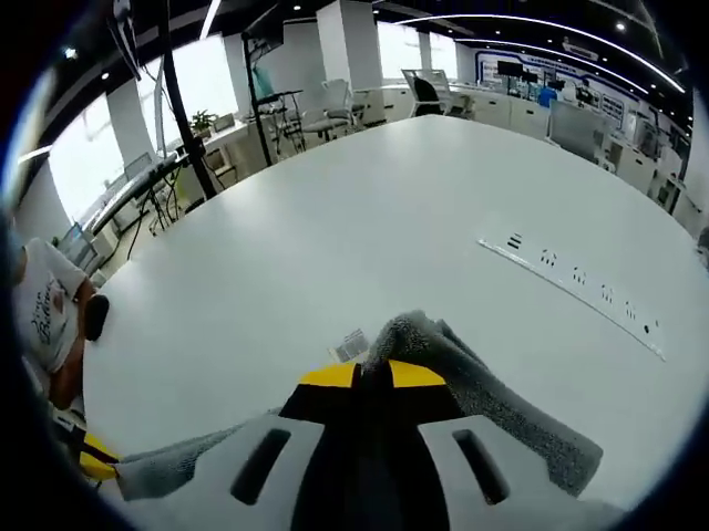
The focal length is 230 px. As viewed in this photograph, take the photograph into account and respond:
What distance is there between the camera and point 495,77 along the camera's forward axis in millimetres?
3730

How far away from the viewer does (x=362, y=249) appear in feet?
0.75

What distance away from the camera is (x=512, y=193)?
0.921 feet

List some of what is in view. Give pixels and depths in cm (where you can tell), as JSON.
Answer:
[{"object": "bench", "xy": [332, 221], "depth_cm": 27.0}, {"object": "towel", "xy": [465, 382], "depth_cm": 10.7}, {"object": "person", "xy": [50, 321]}]

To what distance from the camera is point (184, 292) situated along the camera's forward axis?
212 millimetres

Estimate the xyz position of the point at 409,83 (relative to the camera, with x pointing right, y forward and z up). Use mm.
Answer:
(389, 1674, 1592)

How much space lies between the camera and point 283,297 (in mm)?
195

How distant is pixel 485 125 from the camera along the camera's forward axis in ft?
1.95

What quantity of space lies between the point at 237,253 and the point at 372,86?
4376 mm

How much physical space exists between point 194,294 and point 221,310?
57 mm

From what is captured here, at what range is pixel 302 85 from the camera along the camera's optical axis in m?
3.32

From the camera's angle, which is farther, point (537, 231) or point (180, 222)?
point (180, 222)

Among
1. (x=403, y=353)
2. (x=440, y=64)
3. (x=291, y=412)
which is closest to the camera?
(x=291, y=412)

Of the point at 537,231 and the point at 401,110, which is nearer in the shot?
the point at 537,231

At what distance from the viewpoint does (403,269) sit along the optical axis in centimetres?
20.3

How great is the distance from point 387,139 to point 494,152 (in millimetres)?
247

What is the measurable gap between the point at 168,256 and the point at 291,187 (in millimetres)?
240

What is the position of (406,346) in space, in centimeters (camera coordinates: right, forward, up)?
(2.1, 11.9, -4.9)
